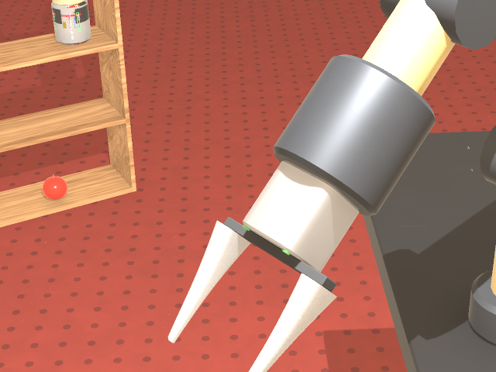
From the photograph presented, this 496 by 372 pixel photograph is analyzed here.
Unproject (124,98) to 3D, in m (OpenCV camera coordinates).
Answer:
(-0.300, -0.212, 2.255)

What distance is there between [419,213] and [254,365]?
1.463ft

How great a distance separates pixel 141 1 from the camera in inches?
148.88

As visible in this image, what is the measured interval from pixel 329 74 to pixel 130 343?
1378 mm

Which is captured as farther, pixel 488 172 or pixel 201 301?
pixel 488 172

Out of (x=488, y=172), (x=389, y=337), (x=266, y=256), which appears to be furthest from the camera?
(x=266, y=256)

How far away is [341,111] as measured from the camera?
20.66 inches

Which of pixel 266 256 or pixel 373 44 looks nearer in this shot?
pixel 373 44

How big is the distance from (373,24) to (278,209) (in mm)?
3028

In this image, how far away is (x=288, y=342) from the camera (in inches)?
20.56

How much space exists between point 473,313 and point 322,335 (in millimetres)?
1108

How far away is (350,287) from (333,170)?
4.911 feet

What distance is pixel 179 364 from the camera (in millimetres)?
1778

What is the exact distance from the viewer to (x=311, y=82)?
2988 mm

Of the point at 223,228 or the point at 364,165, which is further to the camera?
the point at 223,228

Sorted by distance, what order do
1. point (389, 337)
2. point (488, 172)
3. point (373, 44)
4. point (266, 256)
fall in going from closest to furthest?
point (373, 44) → point (488, 172) → point (389, 337) → point (266, 256)

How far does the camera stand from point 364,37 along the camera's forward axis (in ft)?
10.967

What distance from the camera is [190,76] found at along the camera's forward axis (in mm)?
3058

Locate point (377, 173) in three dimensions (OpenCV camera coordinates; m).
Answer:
(0.073, -0.007, 0.526)

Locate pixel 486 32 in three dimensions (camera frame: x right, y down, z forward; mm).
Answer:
(143, -92, 555)

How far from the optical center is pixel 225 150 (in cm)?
257.3

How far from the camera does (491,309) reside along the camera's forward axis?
2.408 ft

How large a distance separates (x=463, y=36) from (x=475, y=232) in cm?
38.9
